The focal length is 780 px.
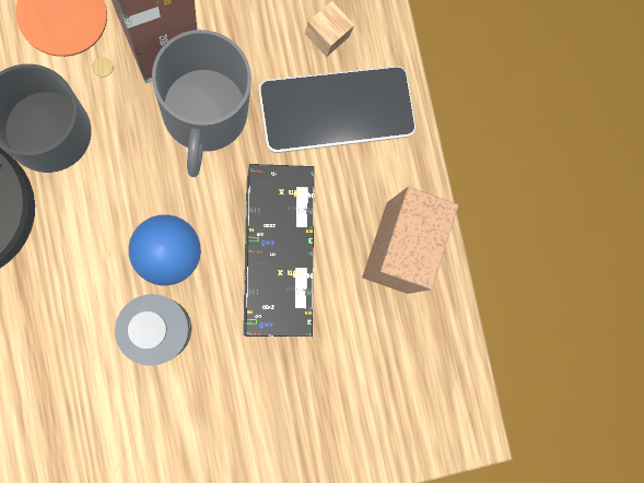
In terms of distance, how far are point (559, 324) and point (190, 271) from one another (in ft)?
3.489

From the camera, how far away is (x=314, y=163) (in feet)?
2.608

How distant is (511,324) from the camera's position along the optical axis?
62.02 inches

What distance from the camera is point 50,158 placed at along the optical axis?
712mm

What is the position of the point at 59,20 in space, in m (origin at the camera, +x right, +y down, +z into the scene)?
(-0.259, -0.219, 0.774)

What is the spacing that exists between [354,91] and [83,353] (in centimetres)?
37.3

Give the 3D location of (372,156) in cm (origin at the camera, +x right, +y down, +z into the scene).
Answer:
(5.2, -8.7, 80.3)

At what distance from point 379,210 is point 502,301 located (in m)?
0.852

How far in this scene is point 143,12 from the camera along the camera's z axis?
2.029ft

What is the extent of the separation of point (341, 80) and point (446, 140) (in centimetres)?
83.6

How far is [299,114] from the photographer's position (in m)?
0.790

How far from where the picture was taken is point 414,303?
792 millimetres

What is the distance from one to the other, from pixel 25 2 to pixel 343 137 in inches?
13.38

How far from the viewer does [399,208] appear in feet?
2.329

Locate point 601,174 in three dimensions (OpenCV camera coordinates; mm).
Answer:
(589, -141, 1634)

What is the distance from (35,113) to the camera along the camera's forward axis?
2.499 feet

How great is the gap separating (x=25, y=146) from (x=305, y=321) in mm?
323

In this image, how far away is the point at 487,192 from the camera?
1.599 metres
